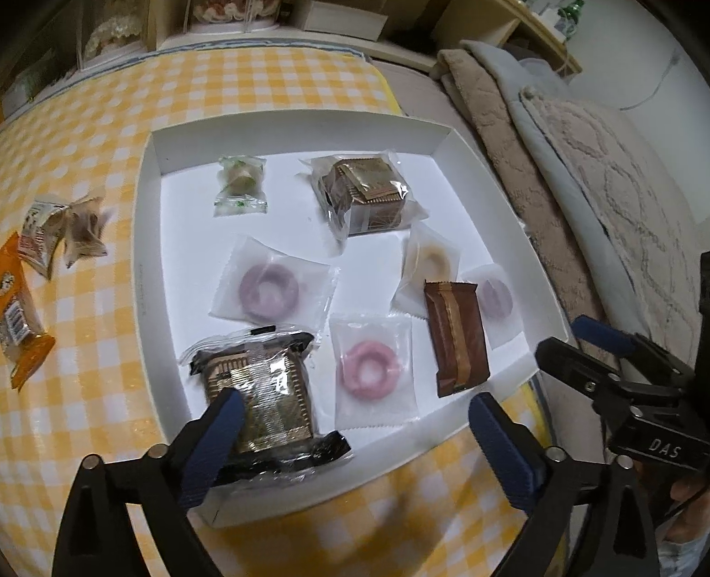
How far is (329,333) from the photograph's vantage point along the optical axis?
193mm

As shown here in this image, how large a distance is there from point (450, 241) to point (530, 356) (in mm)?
136

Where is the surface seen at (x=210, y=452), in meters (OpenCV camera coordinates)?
(-0.046, 0.051, 0.075)

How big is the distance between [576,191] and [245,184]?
1.365ft

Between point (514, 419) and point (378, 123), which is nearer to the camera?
point (514, 419)

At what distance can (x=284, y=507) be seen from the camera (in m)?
0.121

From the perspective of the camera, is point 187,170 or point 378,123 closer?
point 187,170

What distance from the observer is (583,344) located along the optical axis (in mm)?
310

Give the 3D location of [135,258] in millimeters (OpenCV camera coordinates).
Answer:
(-120, -19, 127)

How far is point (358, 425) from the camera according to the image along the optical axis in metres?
0.175

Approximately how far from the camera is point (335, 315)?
0.654 ft

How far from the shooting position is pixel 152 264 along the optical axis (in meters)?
0.153

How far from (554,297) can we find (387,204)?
17.2 centimetres

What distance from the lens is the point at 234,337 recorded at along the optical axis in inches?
6.60

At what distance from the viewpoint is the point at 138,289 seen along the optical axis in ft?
0.409

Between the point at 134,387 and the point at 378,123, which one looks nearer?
the point at 134,387

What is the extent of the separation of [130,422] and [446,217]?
314 mm

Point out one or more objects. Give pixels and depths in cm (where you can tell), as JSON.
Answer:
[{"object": "black-wrapped cake", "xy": [259, 401], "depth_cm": 13.8}, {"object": "pink ring biscuit", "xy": [369, 369]}, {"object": "white tray", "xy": [300, 136], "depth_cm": 22.5}, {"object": "orange packet", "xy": [15, 318]}]
